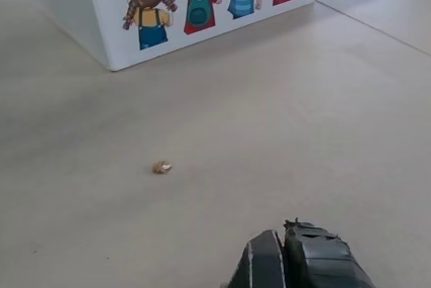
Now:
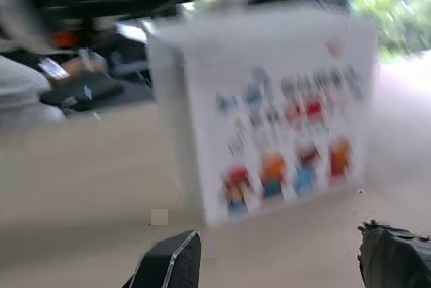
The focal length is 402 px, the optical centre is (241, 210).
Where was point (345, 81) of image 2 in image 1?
out of view
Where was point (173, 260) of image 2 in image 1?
on the gripper
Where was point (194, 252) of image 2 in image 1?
on the gripper
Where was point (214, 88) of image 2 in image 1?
out of view
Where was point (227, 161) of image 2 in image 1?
out of view
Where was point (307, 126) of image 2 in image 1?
out of view
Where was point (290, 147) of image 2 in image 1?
out of view
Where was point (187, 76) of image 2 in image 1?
out of view
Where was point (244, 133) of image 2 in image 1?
out of view
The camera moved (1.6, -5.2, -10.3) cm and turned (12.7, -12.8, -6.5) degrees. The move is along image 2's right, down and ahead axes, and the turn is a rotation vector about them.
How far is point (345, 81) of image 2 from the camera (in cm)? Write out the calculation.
In image 1: out of view, so can't triangulate
Depth: about 35.5 cm
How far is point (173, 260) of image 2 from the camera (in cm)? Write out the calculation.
In image 1: it moves with the camera, so can't triangulate
Depth: about 7.8 cm
